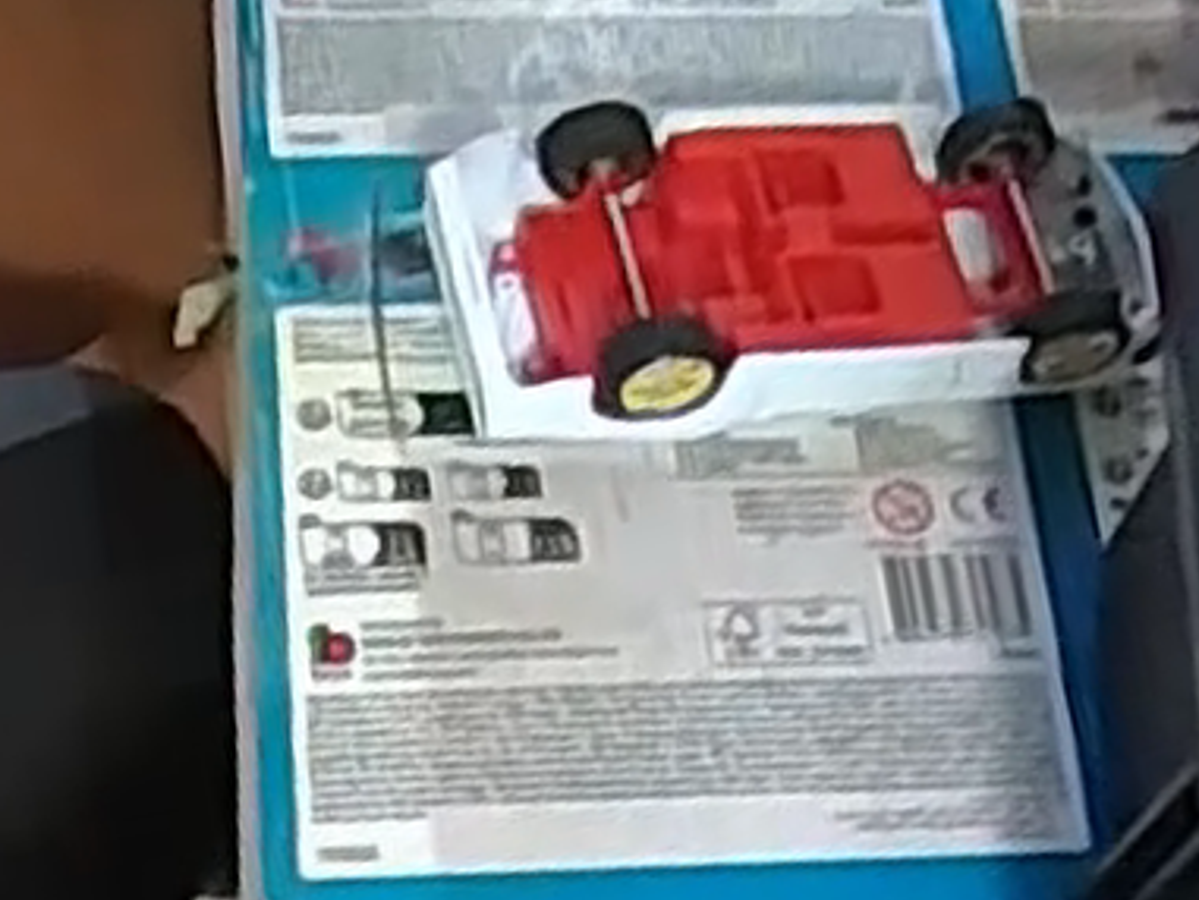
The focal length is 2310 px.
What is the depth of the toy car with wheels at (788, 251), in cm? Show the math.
Endpoints: (440, 297), (1140, 209)
Physical size ≈ 12.6 cm
Size in pixels = √((1140 - 440)² + (297 - 209)²) = 706 px
Depth = focal length · physical size / size in pixels = 2310 · 12.6 / 706 = 41.2 cm
